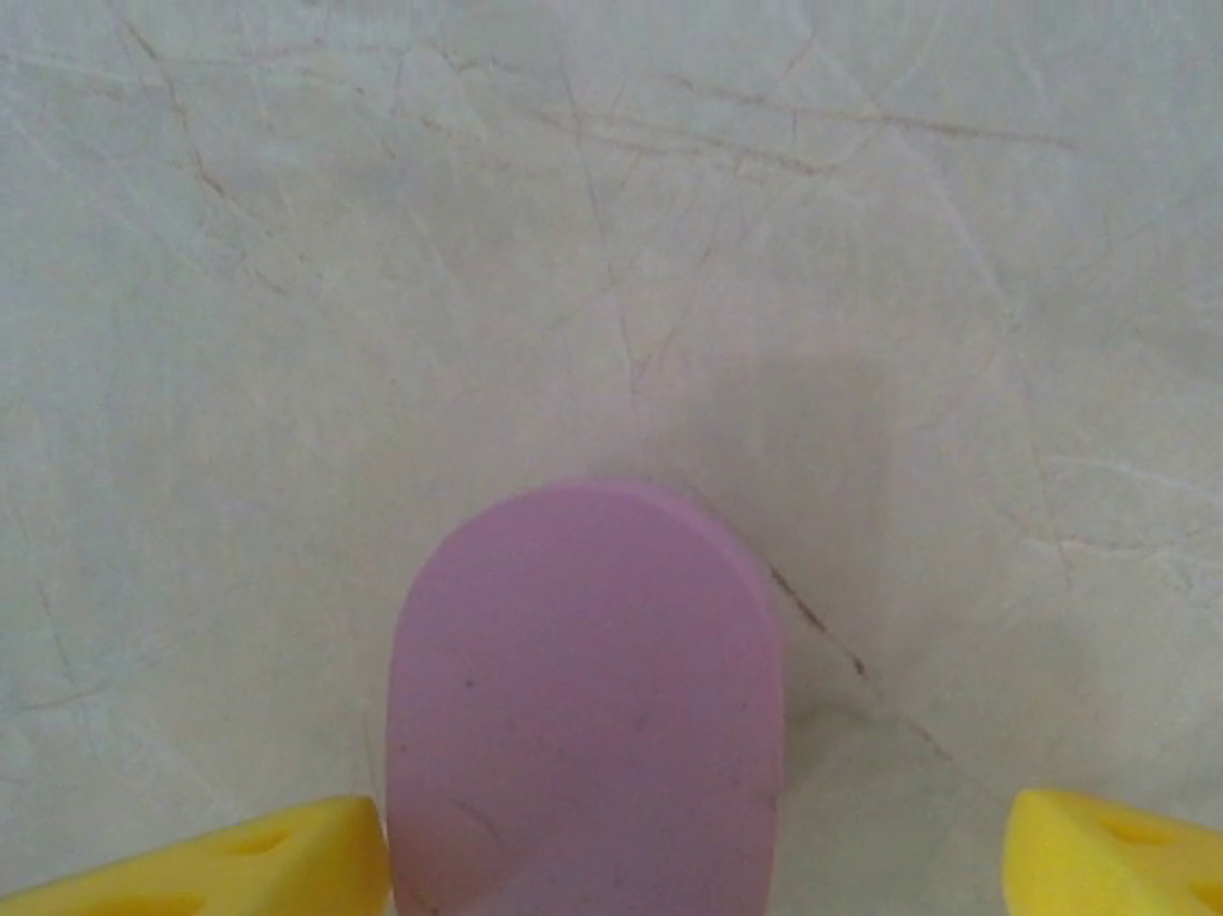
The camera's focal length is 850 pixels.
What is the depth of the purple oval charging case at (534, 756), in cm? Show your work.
Physical size ≈ 4.0 cm
Opposite edges: (385, 756), (783, 756)
Size in pixels = 783 - 385 = 398 px
Depth = focal length × physical size / size in pixels = 850 × 4.0 / 398 = 8.5 cm
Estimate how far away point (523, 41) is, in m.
0.102
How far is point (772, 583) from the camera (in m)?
0.104
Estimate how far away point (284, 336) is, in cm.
10.8
